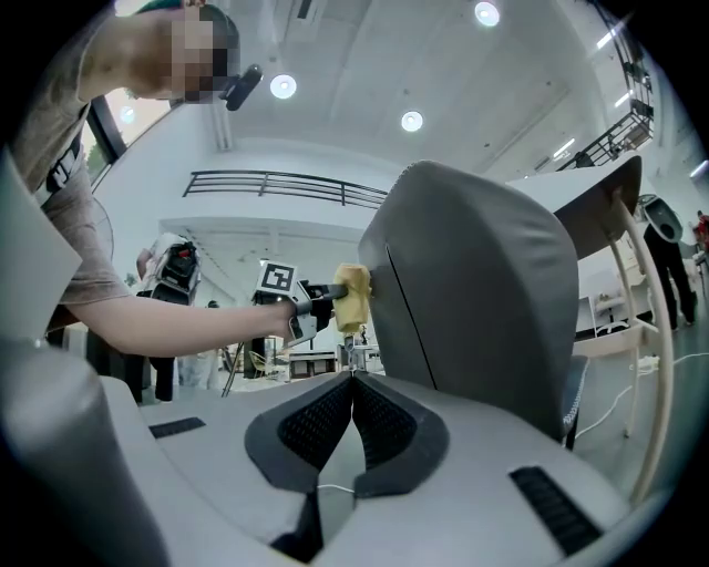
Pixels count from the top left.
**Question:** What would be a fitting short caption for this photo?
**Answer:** Wiping a grey seat

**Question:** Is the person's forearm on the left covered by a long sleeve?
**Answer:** No, it is bare

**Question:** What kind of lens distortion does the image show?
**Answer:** Fisheye distortion

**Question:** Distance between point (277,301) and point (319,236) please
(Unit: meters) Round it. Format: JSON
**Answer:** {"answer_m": 3.1}

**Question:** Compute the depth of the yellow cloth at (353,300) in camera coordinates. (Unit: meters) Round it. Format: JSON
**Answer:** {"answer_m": 0.4}

